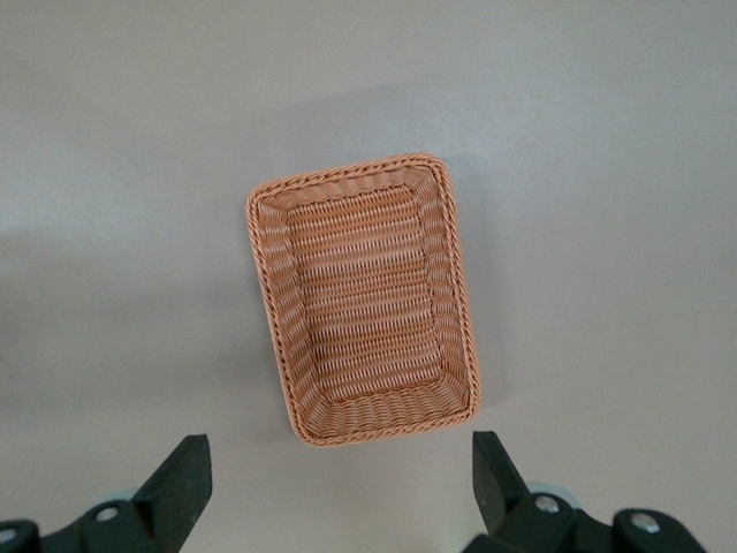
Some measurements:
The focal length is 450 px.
Determine whether the basket @ <362, 300> is within 18 cm of the end-effector fingertips. True or false?
=> False.
